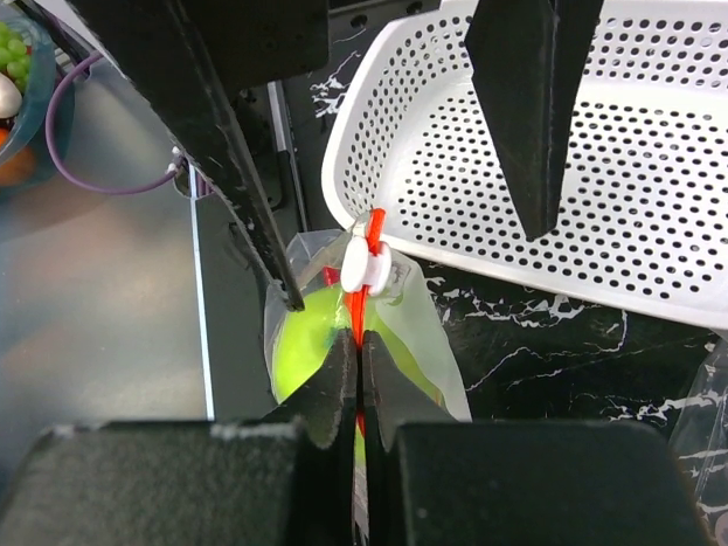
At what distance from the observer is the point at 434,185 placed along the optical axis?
17.41 inches

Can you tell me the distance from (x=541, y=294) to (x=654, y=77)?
8.35 inches

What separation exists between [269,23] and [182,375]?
1.357 feet

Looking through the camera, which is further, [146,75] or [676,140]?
[676,140]

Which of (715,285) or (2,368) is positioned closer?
(715,285)

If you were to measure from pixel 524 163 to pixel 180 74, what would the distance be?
10.0 centimetres

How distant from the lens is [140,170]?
58.1 centimetres

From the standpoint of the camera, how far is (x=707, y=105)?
37.8cm

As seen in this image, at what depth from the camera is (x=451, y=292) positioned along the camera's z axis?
1.335 ft

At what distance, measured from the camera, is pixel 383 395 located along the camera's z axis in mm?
90

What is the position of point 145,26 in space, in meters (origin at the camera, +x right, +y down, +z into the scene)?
(-0.043, -0.049, 0.090)

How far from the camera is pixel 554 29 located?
0.369 ft

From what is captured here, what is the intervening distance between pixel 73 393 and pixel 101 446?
577 millimetres

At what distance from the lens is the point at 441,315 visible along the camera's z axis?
0.404m

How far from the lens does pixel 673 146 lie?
0.381 m

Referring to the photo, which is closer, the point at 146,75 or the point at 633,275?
the point at 146,75

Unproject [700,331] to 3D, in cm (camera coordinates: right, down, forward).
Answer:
(25.1, 4.4, 33.6)
